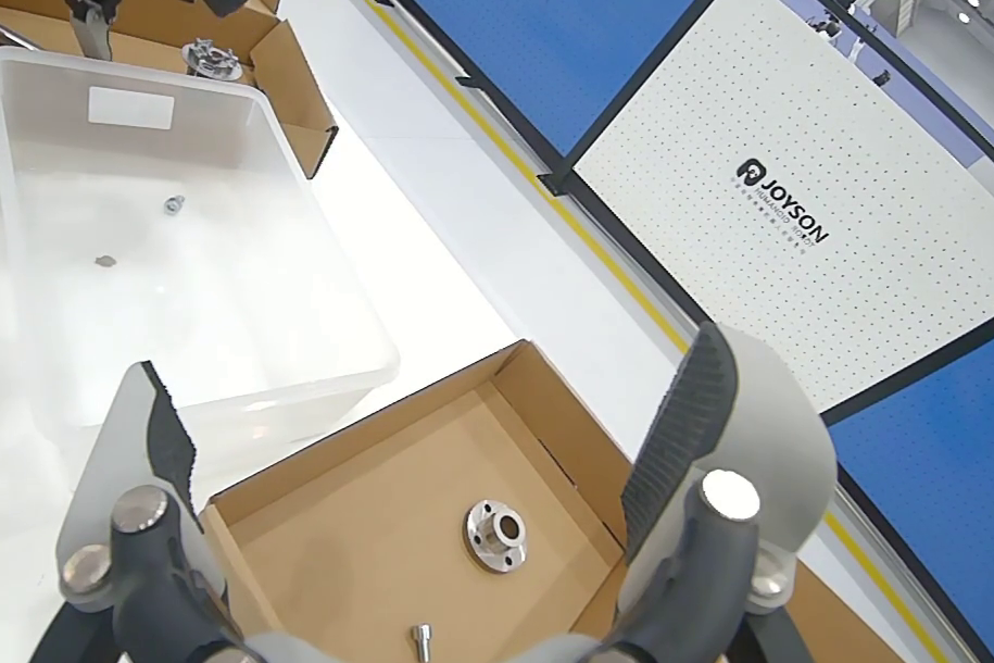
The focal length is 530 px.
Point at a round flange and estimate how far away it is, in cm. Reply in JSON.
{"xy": [494, 535], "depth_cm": 37.4}
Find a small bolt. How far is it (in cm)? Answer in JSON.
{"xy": [423, 642], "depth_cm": 31.1}
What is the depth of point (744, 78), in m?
1.124
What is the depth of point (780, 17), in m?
1.042
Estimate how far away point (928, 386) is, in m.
1.286
